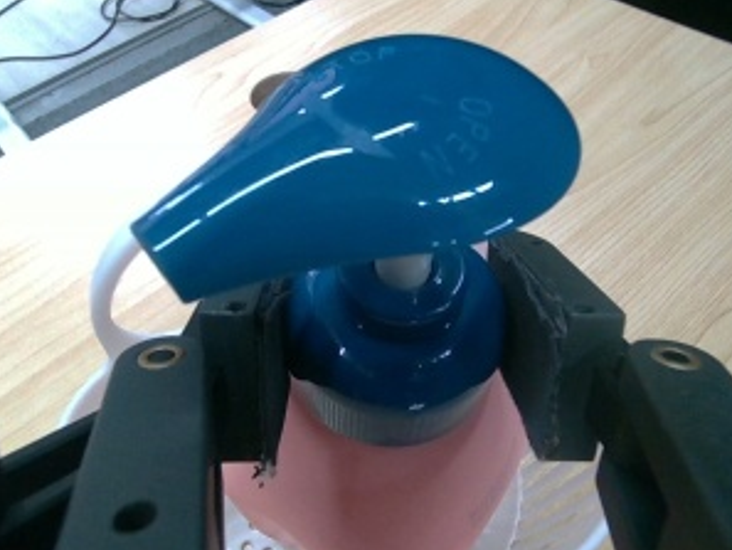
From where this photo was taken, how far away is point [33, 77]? Roughly 1.506 meters
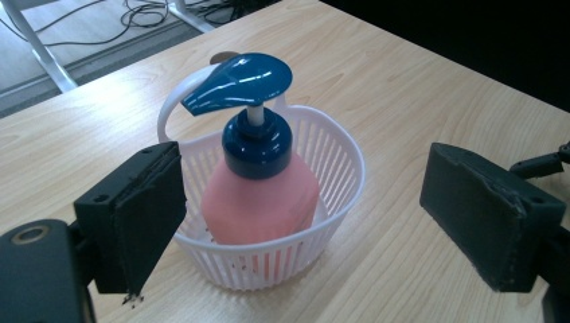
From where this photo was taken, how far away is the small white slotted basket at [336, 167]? Roughly 0.223 meters
